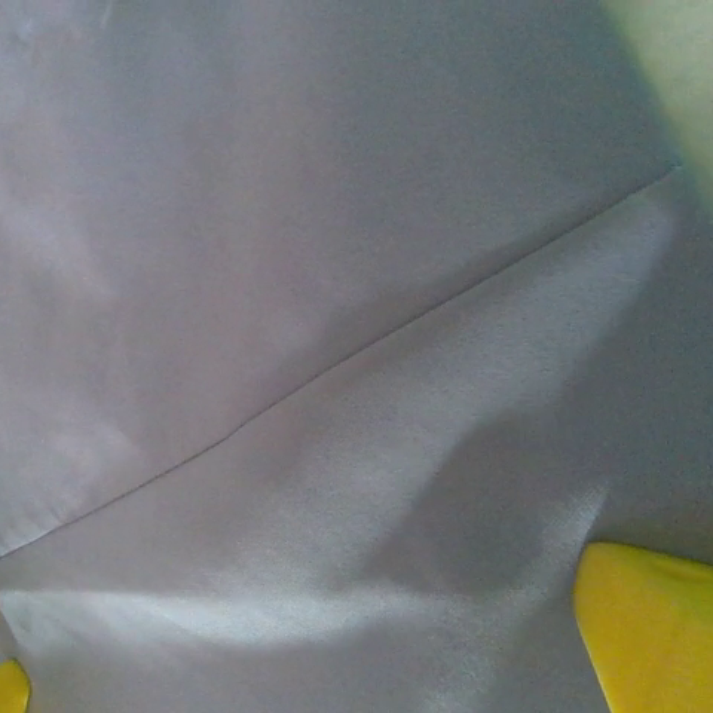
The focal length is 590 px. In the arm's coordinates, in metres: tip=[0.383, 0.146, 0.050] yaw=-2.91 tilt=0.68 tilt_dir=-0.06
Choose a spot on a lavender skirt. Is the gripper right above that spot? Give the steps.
Lavender skirt: at (248, 297)
Where the gripper would land: (391, 488)
Offset right in the image ≈ -0.037 m
Offset up in the image ≈ 0.036 m
Image right, in the arm's axes = (cos(yaw), sin(yaw)) = (cos(-2.91), sin(-2.91)) = (-0.973, -0.230)
Image up, in the arm's axes = (-sin(yaw), cos(yaw)) = (0.230, -0.973)
Move = offset right × image right + offset up × image up = -0.037 × (-0.973, -0.230) + 0.036 × (0.230, -0.973) = (0.044, -0.027) m
Goal = tip + move = (0.383, 0.146) + (0.044, -0.027) = (0.427, 0.119) m
Length of the move = √(0.044² + (-0.027)²) = 0.052 m
Lined up (within 0.02 m)? 0.052 ≥ 0.02, so no
